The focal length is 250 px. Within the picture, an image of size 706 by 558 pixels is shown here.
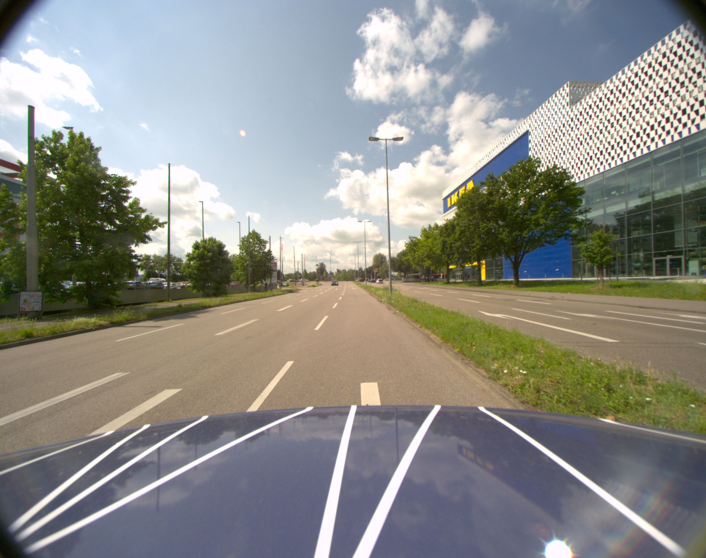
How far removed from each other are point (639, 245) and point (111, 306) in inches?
2594

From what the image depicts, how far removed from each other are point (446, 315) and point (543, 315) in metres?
4.29

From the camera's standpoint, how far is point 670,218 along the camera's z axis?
3695 centimetres

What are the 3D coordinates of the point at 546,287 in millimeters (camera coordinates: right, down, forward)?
(18956, 519, 24463)

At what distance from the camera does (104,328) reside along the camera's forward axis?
9810 millimetres

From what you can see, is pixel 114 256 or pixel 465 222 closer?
pixel 114 256

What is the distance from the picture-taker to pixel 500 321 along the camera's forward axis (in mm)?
8481

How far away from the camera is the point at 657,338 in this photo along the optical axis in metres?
6.22

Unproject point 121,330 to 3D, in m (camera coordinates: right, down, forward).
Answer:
(-9.27, 1.94, 9.86)

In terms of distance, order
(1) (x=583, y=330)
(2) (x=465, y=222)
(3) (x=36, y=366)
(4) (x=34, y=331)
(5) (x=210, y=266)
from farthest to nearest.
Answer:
(2) (x=465, y=222) > (5) (x=210, y=266) > (4) (x=34, y=331) > (1) (x=583, y=330) > (3) (x=36, y=366)

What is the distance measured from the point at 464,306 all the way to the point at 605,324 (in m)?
5.68

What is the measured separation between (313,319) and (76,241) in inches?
595

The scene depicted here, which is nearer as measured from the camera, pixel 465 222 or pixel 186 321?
pixel 186 321

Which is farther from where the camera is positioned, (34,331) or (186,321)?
(186,321)

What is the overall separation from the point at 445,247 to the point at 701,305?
28.3 m

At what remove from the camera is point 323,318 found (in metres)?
11.2

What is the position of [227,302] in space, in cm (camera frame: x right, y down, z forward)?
(-997, 165, 1954)

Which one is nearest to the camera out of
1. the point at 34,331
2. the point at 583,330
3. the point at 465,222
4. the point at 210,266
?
the point at 583,330

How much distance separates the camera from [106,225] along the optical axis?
15.8 meters

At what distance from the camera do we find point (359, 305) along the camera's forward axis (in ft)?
52.1

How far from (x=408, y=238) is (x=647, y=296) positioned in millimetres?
49504

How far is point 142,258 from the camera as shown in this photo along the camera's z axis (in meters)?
15.1

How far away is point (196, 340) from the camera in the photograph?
7518 millimetres
